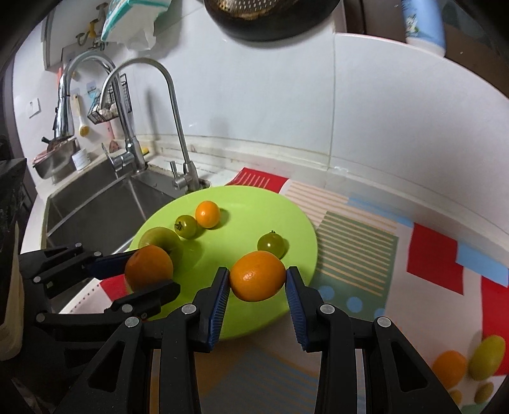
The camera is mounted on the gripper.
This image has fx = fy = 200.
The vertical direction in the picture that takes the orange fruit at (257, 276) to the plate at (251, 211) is up.
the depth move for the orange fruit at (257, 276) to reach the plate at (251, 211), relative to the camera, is farther
